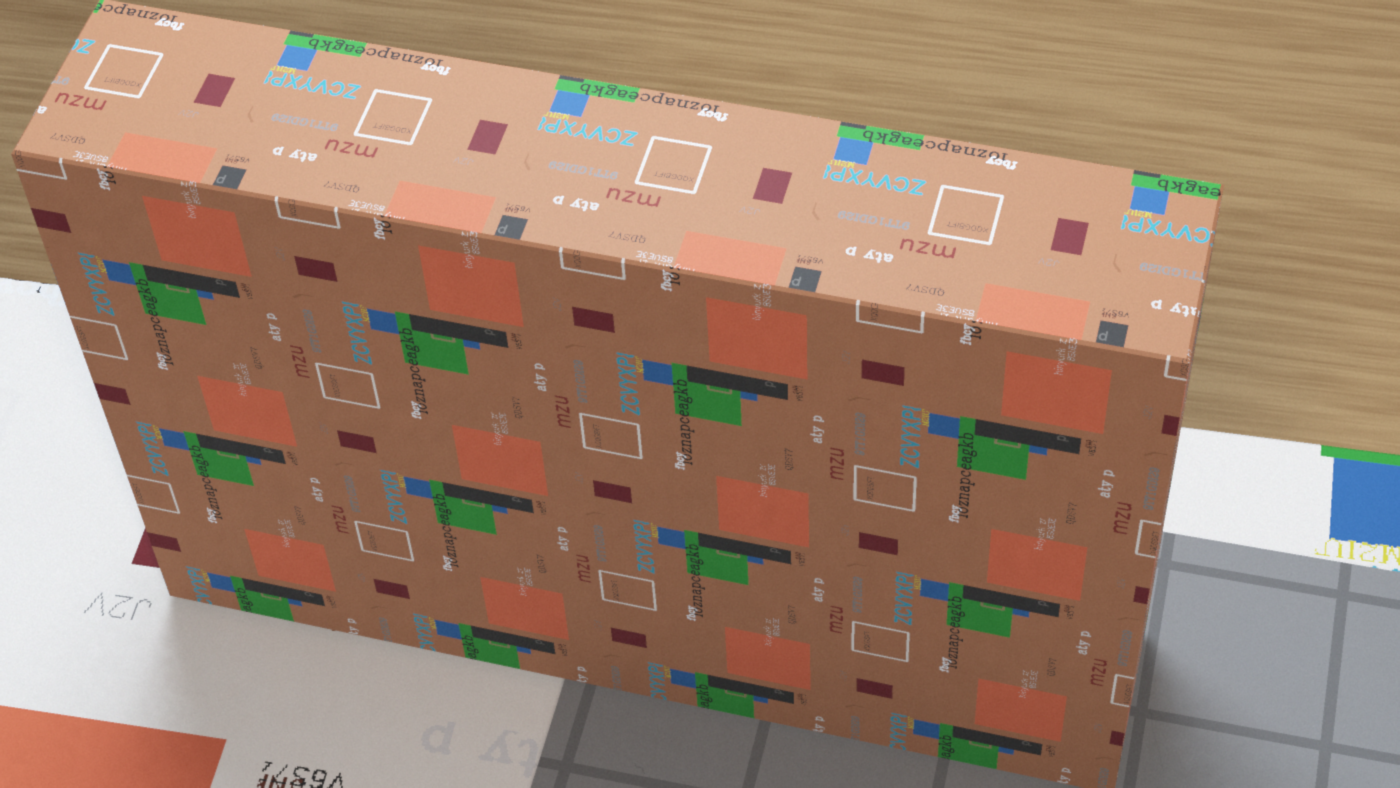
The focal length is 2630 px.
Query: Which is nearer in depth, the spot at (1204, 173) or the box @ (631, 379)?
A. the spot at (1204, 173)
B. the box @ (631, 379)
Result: B
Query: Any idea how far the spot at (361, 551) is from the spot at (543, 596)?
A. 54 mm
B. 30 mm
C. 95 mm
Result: A
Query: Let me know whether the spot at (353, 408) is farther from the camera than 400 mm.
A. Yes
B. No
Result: A
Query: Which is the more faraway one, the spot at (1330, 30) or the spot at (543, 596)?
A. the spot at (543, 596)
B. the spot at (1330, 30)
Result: B
